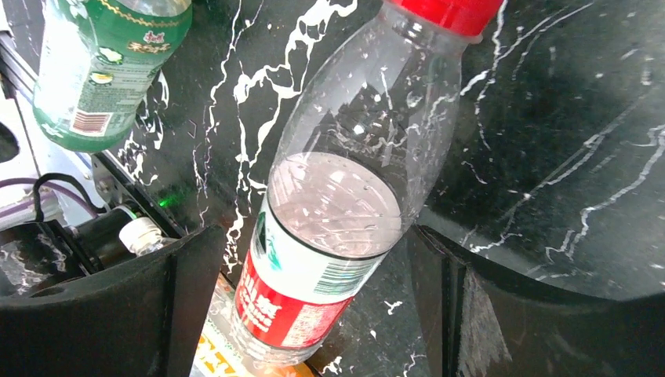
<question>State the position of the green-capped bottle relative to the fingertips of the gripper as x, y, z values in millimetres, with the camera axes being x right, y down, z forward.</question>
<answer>(-101, -93, 17)</answer>
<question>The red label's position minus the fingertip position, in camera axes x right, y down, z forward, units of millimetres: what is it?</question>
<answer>(-12, 45, 13)</answer>
